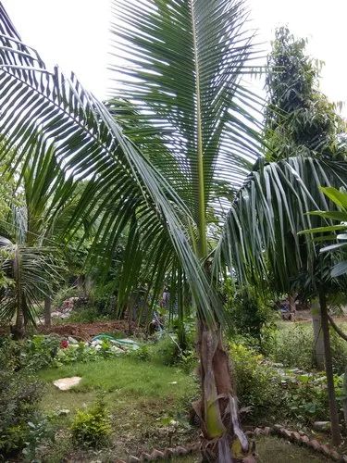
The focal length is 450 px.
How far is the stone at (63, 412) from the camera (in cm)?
482.8
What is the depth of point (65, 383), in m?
6.184
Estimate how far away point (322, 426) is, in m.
4.262
